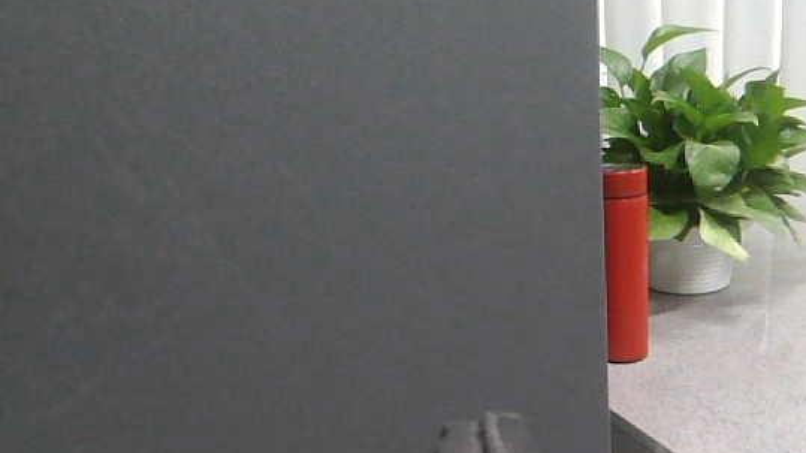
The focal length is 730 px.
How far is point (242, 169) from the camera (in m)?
0.388
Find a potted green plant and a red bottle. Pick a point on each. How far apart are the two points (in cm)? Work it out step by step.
Potted green plant: pixel (696, 177), depth ≈ 87.1 cm
Red bottle: pixel (625, 263), depth ≈ 79.2 cm
Difference across the image ≈ 14.2 cm
Depth difference = 87.1 − 79.2 = 7.9 cm
Total distance = √(difference across the image² + depth difference²) = √(14.2² + 7.9²) = 16.2 cm
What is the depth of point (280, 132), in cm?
39.2
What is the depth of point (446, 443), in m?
0.102
